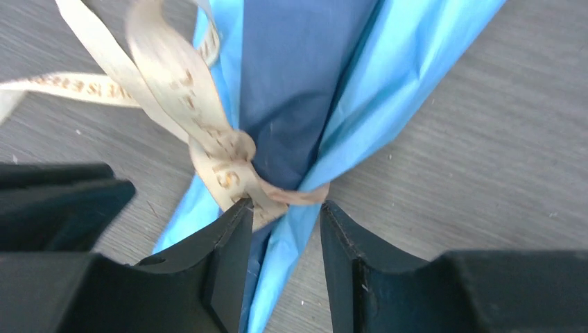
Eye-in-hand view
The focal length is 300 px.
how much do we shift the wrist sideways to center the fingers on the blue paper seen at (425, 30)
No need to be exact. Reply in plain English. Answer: Estimate: 3 inches right.
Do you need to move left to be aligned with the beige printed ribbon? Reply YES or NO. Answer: YES
